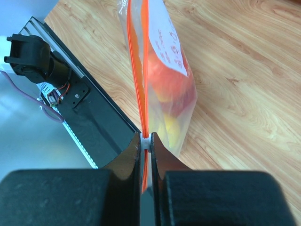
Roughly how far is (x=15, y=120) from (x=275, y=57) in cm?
68.8

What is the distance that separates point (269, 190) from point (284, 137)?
0.339 m

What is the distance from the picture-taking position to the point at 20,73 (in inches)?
15.35

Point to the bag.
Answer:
(162,89)

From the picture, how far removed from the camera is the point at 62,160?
1.486 feet

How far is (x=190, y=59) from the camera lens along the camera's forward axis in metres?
0.387

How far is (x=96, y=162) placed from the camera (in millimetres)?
415

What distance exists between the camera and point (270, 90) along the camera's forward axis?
0.321 m

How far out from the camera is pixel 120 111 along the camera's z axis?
42.5 centimetres

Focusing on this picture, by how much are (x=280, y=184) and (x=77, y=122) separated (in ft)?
1.435

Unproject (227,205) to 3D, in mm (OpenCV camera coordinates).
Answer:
(13, 16, 30)

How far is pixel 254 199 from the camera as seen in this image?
0.101ft

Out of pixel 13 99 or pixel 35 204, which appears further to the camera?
pixel 13 99

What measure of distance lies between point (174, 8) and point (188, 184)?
18.63 inches

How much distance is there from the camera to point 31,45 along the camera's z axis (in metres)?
0.373

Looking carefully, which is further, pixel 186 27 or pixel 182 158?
pixel 186 27

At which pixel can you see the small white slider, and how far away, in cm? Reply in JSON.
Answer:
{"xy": [146, 140], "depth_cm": 13.1}

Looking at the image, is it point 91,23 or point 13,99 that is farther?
point 13,99

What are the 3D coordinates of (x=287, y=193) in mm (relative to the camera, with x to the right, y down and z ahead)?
(219, 128, 284)
